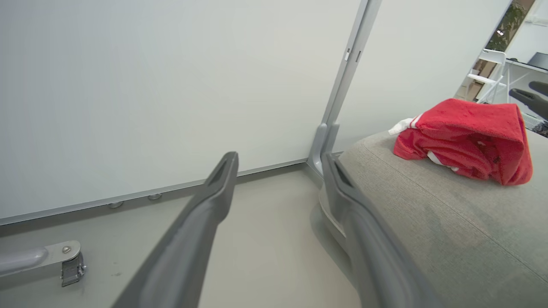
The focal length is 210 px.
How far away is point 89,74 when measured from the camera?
36.6cm

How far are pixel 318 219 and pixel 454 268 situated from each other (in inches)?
15.50

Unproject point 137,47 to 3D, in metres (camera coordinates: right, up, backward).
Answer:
(-0.258, 0.189, -0.381)

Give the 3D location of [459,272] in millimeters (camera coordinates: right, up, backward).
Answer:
(304, -205, -326)

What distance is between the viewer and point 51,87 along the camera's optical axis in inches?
13.63

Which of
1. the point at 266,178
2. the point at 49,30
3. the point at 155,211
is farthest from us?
the point at 266,178

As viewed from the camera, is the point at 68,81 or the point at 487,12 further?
the point at 487,12

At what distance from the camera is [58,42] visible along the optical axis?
12.58 inches

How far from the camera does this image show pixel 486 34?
1008mm

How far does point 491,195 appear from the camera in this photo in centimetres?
36.1

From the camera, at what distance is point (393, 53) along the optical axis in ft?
2.461

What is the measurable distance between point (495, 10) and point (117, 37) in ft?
5.090

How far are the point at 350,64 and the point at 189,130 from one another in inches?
21.48

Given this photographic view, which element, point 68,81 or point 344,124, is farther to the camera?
point 344,124

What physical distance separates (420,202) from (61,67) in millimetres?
687

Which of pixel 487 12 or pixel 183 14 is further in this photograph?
pixel 487 12

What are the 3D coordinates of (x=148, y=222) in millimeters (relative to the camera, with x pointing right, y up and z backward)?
(-349, -208, -569)

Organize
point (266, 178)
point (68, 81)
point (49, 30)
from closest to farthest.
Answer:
point (49, 30) < point (68, 81) < point (266, 178)

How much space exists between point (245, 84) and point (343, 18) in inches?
13.29

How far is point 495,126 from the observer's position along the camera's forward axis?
322 mm

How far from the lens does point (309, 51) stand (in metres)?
0.577

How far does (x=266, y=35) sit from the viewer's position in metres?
0.492

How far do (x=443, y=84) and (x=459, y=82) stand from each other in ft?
0.605
